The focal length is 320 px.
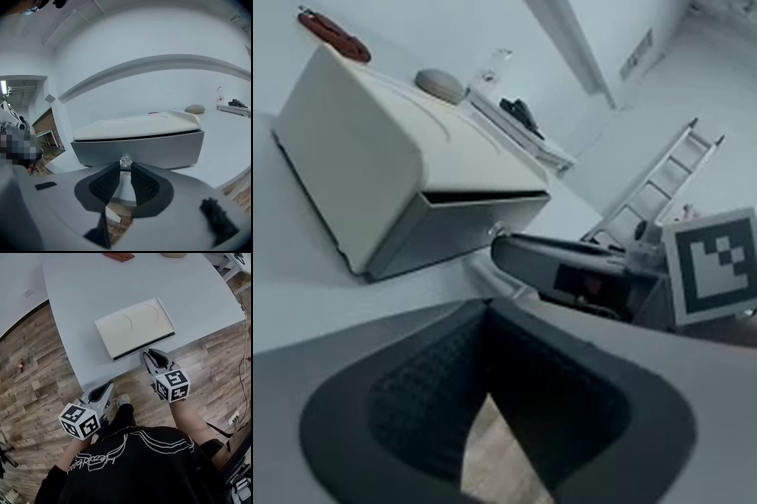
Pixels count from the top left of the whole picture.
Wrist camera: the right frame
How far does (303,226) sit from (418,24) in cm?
123.8

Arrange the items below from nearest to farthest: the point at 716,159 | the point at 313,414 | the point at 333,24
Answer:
the point at 313,414, the point at 333,24, the point at 716,159

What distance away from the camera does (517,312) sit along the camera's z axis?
10.6 centimetres

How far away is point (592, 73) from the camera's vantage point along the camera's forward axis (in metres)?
2.356

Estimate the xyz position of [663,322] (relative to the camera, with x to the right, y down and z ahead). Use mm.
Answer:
(101, 49, 205)

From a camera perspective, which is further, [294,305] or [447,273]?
[447,273]

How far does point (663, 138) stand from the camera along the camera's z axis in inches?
126.21

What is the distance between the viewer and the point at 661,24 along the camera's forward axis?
7.885ft

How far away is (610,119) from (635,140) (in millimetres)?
388

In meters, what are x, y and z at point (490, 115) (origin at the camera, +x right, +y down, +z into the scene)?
(-0.079, -0.719, 1.599)

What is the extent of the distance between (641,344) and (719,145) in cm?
382.8

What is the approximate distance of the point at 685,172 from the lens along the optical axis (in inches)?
125.07

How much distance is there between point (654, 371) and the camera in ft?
0.245

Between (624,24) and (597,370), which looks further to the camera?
(624,24)

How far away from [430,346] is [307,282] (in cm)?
10.7

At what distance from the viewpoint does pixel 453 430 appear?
10.3 centimetres

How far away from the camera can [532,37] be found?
1546mm
